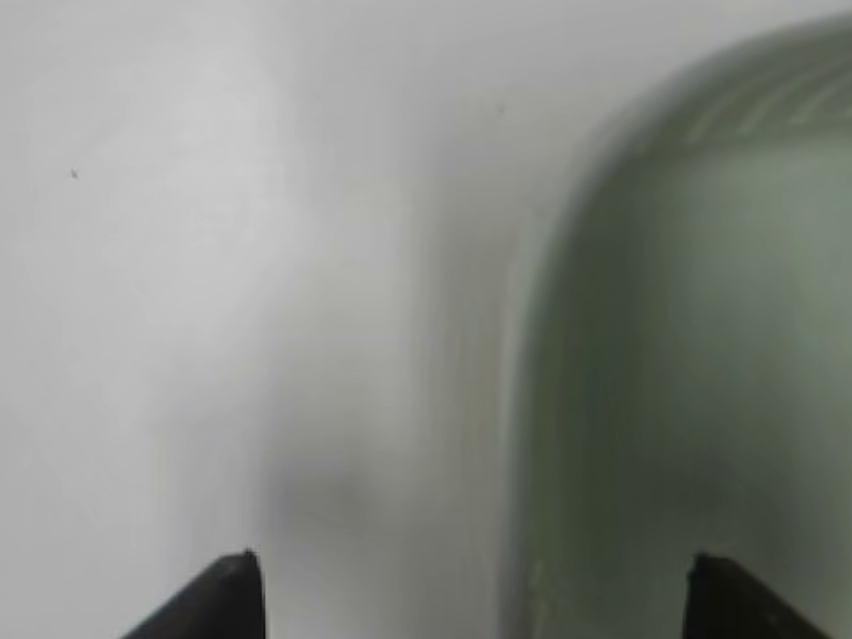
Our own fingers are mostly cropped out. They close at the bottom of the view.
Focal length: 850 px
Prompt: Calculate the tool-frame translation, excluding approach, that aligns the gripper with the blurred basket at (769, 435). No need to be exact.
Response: 6 centimeters to the right and 0 centimeters up.

